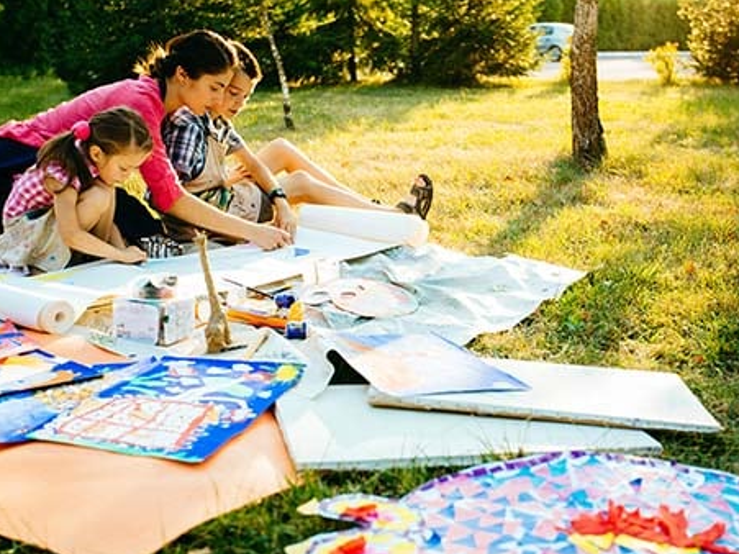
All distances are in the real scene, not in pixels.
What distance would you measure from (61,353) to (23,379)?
0.96 ft

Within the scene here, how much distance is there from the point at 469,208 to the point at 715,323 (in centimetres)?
208

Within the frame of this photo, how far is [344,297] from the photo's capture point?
10.5ft

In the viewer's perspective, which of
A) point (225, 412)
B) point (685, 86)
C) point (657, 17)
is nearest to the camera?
point (225, 412)

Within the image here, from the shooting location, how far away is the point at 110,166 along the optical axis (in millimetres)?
3334

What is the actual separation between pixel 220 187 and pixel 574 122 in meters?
3.06

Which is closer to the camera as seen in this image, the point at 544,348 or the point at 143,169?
the point at 544,348

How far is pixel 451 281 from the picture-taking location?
11.5ft

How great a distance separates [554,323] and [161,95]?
6.73 ft

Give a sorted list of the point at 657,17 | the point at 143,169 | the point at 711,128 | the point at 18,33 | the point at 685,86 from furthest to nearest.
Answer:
the point at 657,17
the point at 18,33
the point at 685,86
the point at 711,128
the point at 143,169

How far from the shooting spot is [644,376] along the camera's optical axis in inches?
98.8

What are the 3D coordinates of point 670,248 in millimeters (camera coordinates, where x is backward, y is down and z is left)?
(-3881, -136, -1434)

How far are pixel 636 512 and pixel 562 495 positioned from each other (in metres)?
0.17

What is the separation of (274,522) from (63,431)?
0.69 metres

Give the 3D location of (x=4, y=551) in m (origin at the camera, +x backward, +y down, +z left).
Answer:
(-1.76, 0.57, 0.75)

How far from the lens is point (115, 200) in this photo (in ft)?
12.5

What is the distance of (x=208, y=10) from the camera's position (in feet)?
38.5

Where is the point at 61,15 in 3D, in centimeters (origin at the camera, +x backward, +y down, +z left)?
(-1492, -465, 547)

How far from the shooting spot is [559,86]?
13.0 m

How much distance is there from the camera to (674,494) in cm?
185

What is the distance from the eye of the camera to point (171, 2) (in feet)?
37.8

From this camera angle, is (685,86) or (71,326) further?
(685,86)

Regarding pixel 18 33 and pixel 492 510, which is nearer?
pixel 492 510
